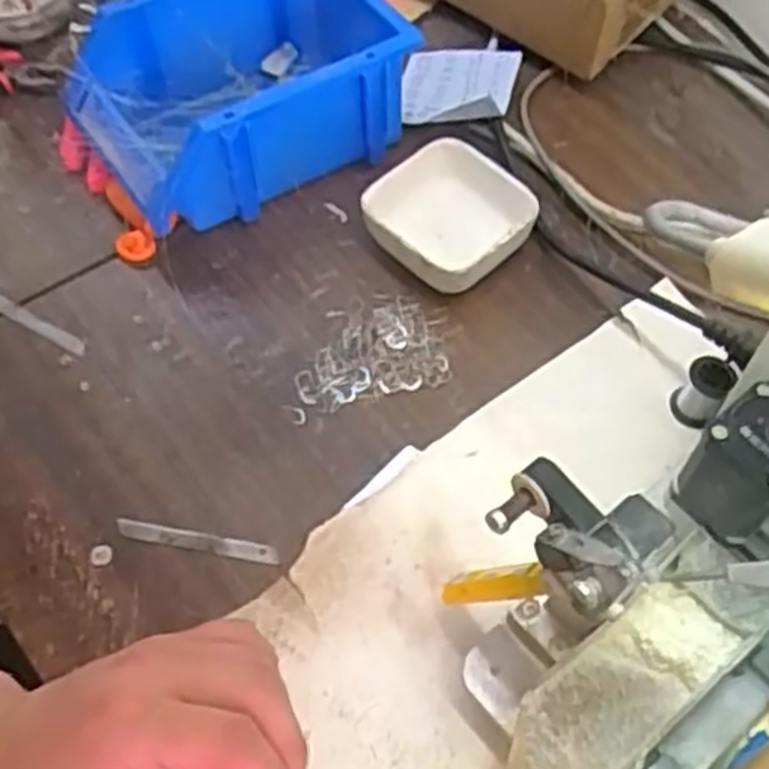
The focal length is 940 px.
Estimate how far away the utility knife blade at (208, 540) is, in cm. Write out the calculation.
Edge pixels: (116, 527), (279, 558)
Real size ≈ 8.3 cm
Size in pixels = √((279 - 116)² + (558 - 527)²) = 166 px
Depth = focal length · real size / size in pixels = 940 · 8.3 / 166 = 47.0 cm
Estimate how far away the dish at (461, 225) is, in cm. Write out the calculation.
Edge pixels: (400, 161), (503, 264)
Real size ≈ 8.6 cm
Size in pixels = √((503 - 400)² + (264 - 161)²) = 146 px
Depth = focal length · real size / size in pixels = 940 · 8.6 / 146 = 55.4 cm
